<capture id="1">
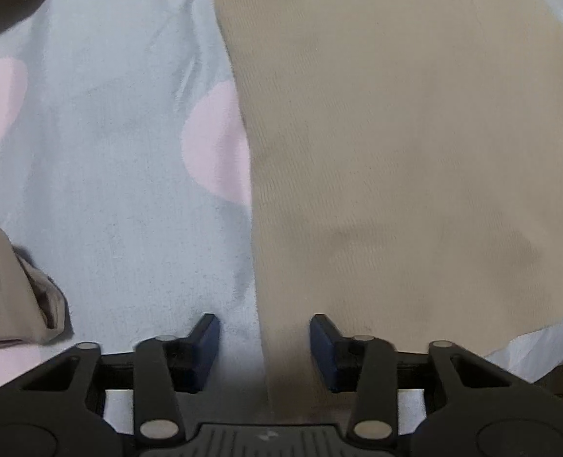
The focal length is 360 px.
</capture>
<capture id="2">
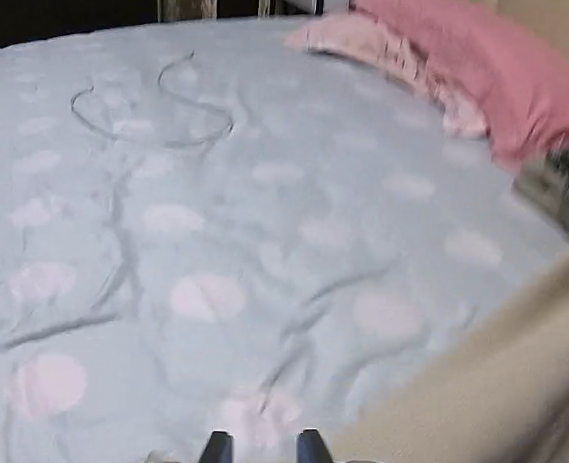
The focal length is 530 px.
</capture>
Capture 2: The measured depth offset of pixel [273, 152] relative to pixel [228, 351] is 341 mm.
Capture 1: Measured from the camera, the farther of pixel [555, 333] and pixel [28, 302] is pixel [555, 333].
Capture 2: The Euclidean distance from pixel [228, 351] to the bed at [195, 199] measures 263 mm.
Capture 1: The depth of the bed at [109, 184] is 173 mm.
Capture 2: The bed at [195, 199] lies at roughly 663 mm from the camera.
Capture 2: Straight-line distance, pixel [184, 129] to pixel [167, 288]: 398 mm.
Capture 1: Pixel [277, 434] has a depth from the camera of 60 mm.
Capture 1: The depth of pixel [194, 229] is 173 mm.
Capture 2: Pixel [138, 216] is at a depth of 618 mm.
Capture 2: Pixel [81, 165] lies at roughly 718 mm from the camera.
